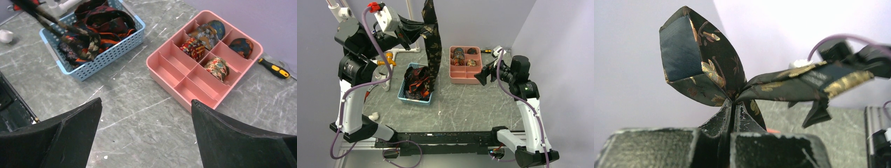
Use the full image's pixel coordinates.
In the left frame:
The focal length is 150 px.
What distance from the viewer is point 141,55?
0.556m

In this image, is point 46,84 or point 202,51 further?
point 46,84

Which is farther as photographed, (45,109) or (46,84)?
(46,84)

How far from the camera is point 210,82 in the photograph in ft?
1.584

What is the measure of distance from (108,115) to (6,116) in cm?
32.4

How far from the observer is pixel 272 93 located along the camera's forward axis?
50.1 centimetres

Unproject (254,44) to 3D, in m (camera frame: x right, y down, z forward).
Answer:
(0.331, -0.124, 0.481)

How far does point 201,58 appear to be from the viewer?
1.645 feet

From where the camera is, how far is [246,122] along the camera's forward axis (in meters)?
0.468

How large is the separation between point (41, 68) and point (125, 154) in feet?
1.390

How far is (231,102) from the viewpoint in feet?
1.610

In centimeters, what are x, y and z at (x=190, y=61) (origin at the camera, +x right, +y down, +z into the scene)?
(12.5, -7.0, 48.7)

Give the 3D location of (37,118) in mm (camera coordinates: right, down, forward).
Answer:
(-359, 109, 476)

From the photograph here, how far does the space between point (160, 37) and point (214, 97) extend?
0.293 metres

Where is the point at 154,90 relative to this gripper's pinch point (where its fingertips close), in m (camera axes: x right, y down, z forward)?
(0.017, 0.004, 0.359)

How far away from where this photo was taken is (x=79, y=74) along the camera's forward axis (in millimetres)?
474

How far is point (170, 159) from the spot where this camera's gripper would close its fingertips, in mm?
351

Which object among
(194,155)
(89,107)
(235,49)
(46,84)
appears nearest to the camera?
(89,107)

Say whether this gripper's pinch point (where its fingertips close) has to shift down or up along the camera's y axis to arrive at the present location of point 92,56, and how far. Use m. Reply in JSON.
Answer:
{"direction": "up", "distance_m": 0.100}

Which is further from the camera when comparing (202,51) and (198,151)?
(202,51)

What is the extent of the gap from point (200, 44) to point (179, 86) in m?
0.145

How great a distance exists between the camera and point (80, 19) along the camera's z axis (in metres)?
0.518

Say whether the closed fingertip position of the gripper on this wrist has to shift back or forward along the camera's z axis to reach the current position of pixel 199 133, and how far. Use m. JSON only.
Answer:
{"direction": "back", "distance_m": 0.029}

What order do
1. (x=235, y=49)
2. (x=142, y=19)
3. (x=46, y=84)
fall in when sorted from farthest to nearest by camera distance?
(x=142, y=19) > (x=46, y=84) > (x=235, y=49)

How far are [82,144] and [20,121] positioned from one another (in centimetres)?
51.9

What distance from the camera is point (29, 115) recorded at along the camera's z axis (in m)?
0.478

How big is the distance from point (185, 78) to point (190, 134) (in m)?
0.171
